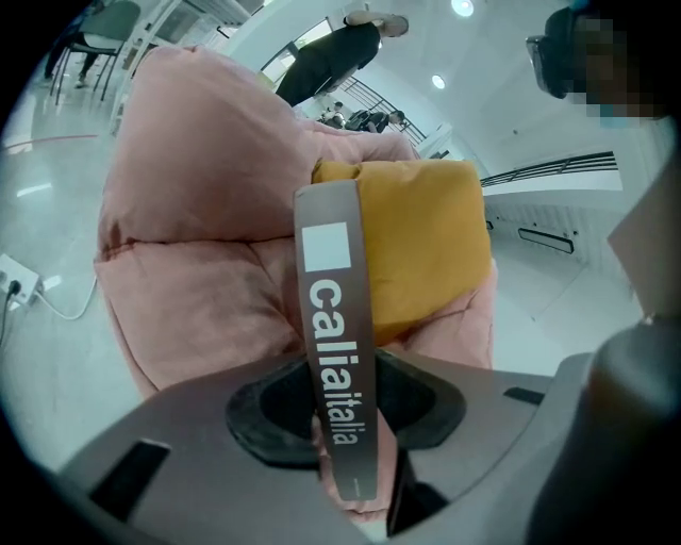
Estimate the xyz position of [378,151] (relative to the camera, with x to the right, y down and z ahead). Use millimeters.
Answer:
(96, -311, 359)

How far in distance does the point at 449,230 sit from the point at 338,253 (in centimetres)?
30.7

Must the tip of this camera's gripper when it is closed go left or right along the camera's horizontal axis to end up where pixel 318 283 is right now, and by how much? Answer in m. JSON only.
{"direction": "left", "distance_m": 0.019}

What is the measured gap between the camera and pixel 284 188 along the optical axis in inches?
6.61

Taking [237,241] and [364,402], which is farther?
[237,241]

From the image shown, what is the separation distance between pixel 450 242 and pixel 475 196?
173 millimetres

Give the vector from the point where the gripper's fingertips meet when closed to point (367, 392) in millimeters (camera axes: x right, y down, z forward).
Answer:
(6, 13, -35)

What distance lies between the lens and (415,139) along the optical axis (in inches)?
184.51

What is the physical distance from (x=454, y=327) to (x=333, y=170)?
1.363 ft

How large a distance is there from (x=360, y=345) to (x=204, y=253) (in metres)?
0.149

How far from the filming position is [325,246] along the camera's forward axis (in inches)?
3.16

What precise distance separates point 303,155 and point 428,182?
8.70 inches

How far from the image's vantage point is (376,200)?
230 mm

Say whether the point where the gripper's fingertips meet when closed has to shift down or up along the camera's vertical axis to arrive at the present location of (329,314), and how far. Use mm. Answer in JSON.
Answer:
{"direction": "up", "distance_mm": 32}

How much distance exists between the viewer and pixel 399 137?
418 mm

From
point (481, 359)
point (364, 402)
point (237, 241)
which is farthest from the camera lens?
point (481, 359)

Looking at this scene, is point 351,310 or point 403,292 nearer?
point 351,310

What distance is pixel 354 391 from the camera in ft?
0.245

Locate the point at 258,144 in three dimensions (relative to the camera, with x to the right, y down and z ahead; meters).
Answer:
(-0.070, -0.107, 0.107)

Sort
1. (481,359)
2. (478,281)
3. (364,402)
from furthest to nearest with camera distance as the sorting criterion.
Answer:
(478,281), (481,359), (364,402)

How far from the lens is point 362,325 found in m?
0.077

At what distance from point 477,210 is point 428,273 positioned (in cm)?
23.6

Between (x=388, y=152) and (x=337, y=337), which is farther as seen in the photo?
(x=388, y=152)

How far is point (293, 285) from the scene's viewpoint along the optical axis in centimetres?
20.5

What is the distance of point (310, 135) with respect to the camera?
0.198 meters

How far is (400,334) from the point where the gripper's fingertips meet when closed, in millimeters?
331

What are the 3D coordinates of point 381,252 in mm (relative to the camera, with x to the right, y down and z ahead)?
(64, -29, 251)
